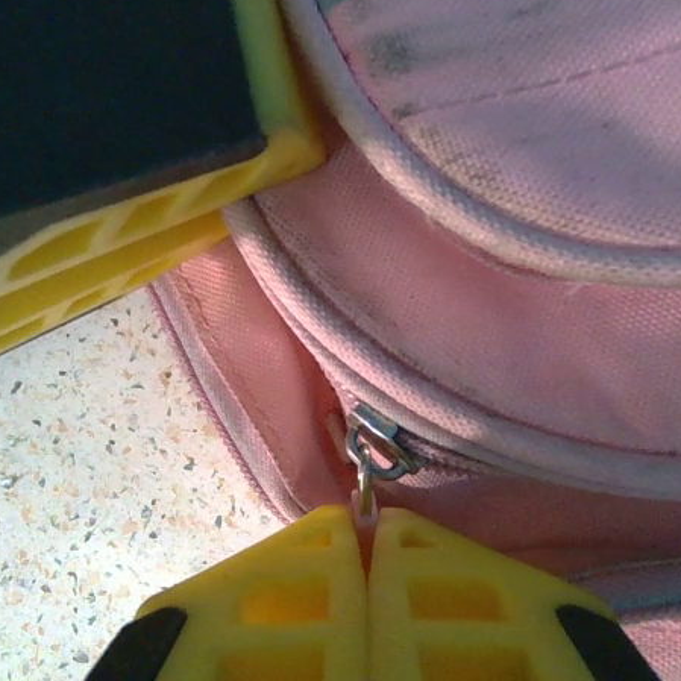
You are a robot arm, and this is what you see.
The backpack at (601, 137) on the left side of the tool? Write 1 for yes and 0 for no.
0
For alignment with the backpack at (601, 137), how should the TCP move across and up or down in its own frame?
1.1 inches to the right, 2.4 inches up
